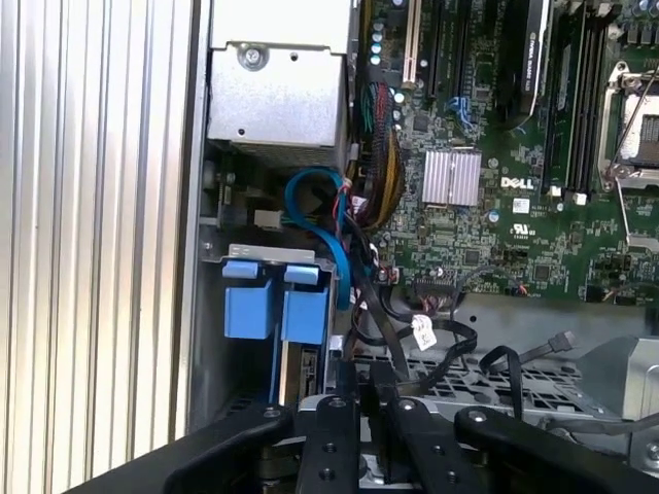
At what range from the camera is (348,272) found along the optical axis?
9.78 inches

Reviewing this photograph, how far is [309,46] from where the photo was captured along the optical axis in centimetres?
19.0

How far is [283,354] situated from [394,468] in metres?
0.122

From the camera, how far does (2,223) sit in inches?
15.10

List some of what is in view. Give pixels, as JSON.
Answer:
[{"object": "blue cable", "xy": [342, 261]}]

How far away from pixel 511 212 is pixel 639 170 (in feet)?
0.336

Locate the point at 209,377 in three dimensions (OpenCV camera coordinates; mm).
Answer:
(-73, 75, 245)

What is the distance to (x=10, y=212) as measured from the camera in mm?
382

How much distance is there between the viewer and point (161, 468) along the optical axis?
82mm

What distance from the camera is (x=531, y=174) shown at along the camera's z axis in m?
0.325

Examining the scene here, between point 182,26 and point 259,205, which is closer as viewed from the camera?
point 259,205

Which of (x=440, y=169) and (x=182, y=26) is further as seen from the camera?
(x=182, y=26)

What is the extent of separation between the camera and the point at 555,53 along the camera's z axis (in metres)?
0.307

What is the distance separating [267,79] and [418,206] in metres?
0.179

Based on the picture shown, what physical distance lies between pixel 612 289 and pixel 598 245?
0.038 metres

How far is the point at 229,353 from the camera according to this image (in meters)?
0.275

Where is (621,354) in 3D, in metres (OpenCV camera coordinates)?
(0.187, 0.066, 0.259)

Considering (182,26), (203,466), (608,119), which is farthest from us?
(182,26)
